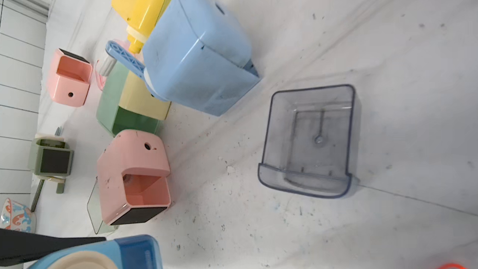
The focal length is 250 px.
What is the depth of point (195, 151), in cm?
25.2
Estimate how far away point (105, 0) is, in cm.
44.8
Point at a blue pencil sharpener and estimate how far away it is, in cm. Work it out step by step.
Position in the image: (199, 73)
Edge pixels: (158, 21), (240, 98)
Apparent size = √((240 - 158)² + (98 - 21)²) = 112 px
True size ≈ 8.4 cm
Depth = focal length × true size / apparent size = 250 × 8.4 / 112 = 18.8 cm
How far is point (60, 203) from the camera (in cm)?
48.2
